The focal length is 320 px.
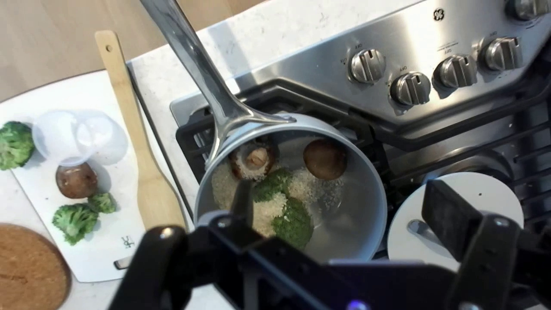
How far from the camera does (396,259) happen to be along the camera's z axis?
1.571 feet

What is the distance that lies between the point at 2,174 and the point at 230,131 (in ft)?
1.27

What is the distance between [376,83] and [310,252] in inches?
9.77

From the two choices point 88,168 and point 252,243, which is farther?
point 88,168

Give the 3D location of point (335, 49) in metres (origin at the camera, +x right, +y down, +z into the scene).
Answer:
(0.077, -0.142, 0.421)

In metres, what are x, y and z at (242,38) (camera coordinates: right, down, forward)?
(-0.047, -0.156, 0.420)

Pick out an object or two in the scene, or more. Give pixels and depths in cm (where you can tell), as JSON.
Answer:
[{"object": "brown mushroom", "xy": [78, 181], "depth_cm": 41.0}, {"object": "pale chopping board", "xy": [122, 185], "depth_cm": 46.5}, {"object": "clear cup", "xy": [62, 137]}, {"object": "wooden spatula", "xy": [129, 125], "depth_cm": 43.4}, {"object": "pot", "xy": [355, 215], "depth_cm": 40.6}]

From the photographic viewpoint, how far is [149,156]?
1.476 ft

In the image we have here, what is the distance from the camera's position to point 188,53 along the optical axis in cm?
26.9

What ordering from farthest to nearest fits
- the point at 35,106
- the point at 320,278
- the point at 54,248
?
the point at 54,248 > the point at 35,106 > the point at 320,278

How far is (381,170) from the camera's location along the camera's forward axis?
1.520ft

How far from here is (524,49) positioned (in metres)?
0.43

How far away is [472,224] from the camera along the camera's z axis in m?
0.12

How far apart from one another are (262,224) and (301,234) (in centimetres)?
5.4

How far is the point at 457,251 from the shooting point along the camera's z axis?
13.2 cm

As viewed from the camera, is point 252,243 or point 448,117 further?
point 448,117

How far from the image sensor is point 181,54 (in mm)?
269
